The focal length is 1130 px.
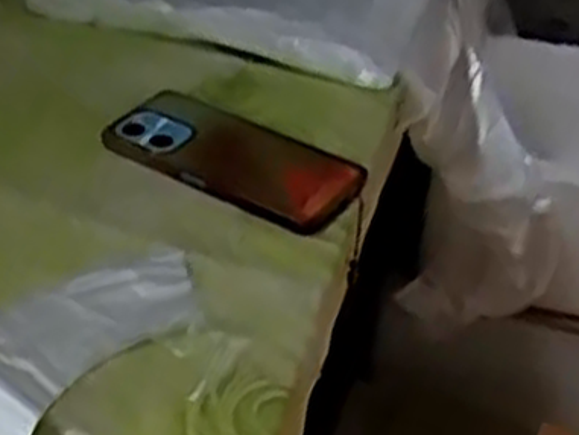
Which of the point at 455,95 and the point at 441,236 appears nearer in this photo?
the point at 455,95

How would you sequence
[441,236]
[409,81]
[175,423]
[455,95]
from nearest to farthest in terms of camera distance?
[175,423], [409,81], [455,95], [441,236]

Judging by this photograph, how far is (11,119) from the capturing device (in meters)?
0.733

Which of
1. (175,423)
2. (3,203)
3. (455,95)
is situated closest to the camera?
(175,423)

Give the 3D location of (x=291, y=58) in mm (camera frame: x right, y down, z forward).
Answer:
(0, -111, 807)

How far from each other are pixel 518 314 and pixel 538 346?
0.114 feet

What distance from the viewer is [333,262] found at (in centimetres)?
65.5

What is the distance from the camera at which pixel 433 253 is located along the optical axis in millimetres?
1054

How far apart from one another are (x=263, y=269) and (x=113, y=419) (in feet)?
0.452

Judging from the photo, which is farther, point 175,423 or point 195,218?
point 195,218

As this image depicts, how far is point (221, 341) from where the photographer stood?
1.919ft

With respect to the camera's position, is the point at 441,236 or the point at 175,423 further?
the point at 441,236

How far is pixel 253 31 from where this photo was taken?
0.822 metres

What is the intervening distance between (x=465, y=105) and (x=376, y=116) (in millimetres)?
178

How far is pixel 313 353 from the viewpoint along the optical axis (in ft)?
1.941

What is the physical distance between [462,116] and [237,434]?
485mm

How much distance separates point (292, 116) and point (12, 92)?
0.191 m

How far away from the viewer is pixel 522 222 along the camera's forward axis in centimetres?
98.1

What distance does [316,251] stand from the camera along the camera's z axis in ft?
2.176

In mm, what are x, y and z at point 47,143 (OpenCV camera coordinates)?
(-155, -47, 717)

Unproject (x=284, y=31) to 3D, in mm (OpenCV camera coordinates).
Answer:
(-4, -131, 809)

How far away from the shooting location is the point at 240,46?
817mm

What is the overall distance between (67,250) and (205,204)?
95mm
